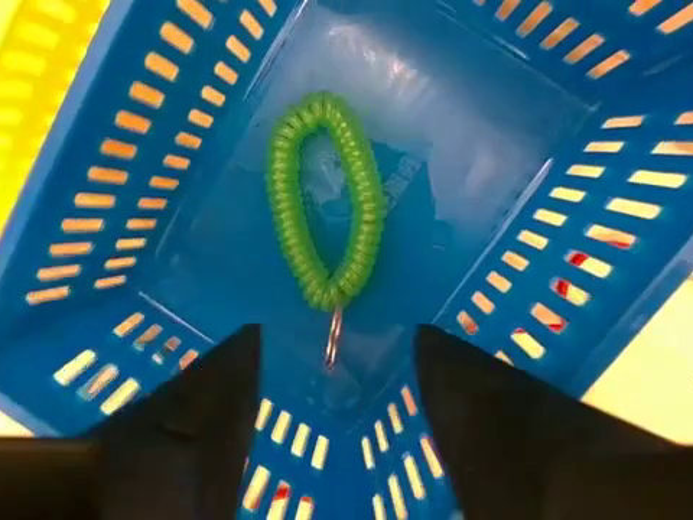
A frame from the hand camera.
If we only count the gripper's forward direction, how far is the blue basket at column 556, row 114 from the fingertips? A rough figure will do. The forward distance from the fingertips along the gripper's axis to the blue basket at column 556, row 114 is 4 cm.
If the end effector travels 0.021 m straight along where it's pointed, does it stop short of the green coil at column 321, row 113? Yep
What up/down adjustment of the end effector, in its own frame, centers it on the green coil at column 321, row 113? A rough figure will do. The up/down offset of the green coil at column 321, row 113 from the tool axis, in the gripper's own frame, is 5 cm up.
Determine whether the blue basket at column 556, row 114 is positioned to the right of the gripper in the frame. Yep
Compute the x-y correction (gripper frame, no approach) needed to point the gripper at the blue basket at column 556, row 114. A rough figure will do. To line the gripper up with the blue basket at column 556, row 114 in its own frame, it should move 6 cm right and 5 cm up.
